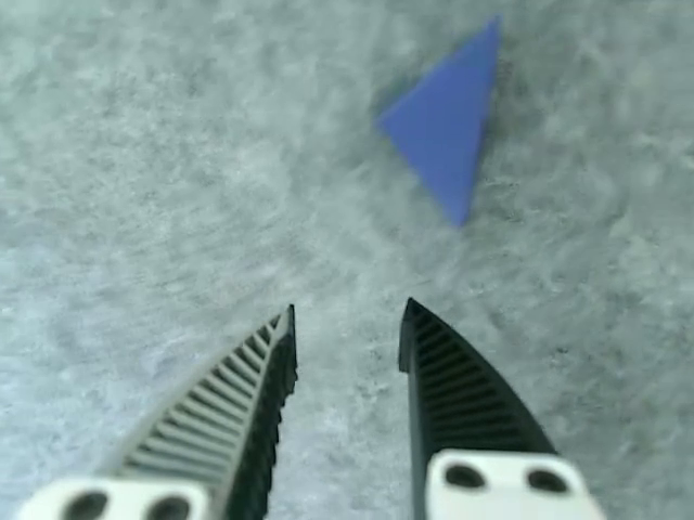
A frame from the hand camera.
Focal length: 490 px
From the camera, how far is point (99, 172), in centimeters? 17.2 centimeters or so.
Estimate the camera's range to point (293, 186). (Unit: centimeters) It's roughly 17.3 centimeters from the lens.
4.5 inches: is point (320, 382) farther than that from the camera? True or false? True
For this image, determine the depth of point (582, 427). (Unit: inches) I'd say 7.8 inches.
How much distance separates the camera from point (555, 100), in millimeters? It's 164 millimeters away.
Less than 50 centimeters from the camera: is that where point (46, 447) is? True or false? True
